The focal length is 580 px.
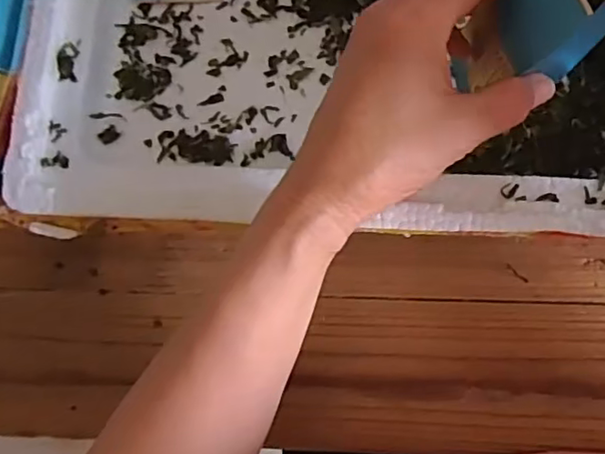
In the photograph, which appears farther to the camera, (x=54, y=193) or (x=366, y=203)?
(x=54, y=193)

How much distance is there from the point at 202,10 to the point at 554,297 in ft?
0.885

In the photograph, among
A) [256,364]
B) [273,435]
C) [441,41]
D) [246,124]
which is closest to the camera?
[441,41]

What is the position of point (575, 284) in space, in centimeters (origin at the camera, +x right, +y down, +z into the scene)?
(15.5, 3.4, 31.2)

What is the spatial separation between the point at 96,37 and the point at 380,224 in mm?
206

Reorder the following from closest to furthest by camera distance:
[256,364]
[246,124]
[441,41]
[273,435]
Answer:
1. [441,41]
2. [256,364]
3. [273,435]
4. [246,124]

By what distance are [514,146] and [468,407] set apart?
149 millimetres

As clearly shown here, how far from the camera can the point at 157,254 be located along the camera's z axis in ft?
1.255

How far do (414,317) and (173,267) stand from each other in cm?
14.8

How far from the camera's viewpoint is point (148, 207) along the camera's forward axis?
1.143ft

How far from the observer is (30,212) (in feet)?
1.160

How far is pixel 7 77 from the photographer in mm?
366

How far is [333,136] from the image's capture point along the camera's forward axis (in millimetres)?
233

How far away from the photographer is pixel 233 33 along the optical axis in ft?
1.185

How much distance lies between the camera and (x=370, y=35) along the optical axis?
23.0 centimetres

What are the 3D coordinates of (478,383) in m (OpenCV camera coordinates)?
(0.100, 0.089, 0.327)

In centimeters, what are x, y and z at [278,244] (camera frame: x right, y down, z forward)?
(-0.7, 0.6, 24.3)

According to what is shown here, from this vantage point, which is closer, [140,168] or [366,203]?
[366,203]

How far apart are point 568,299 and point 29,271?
0.321m

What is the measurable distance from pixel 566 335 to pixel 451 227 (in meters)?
0.102

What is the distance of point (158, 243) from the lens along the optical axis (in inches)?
14.98

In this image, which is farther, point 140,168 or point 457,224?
point 140,168

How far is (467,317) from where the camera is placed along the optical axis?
0.327 meters
